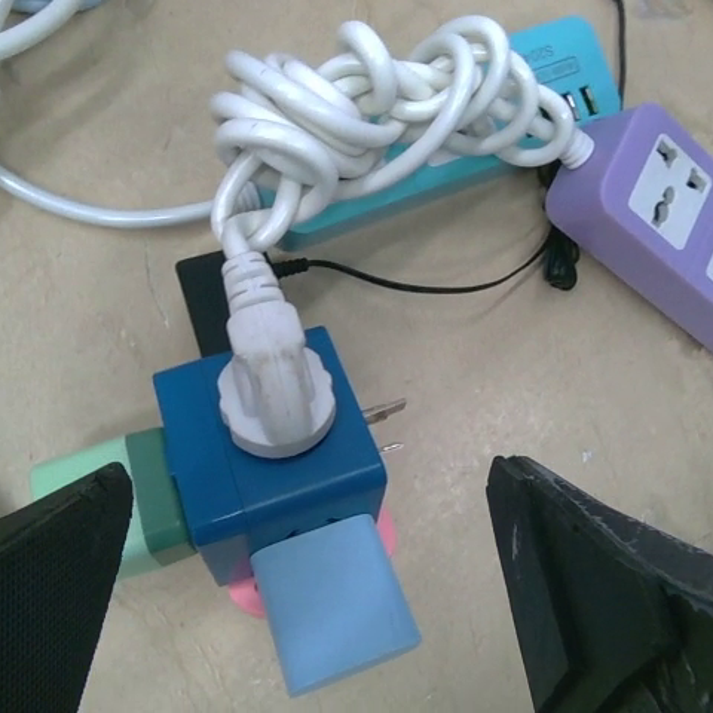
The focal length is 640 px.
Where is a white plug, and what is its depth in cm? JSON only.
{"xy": [277, 404], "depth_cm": 16.9}
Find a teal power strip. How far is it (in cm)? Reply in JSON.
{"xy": [560, 48], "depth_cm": 26.5}
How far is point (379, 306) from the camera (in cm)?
27.5
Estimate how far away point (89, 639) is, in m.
0.12
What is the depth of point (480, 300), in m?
0.29
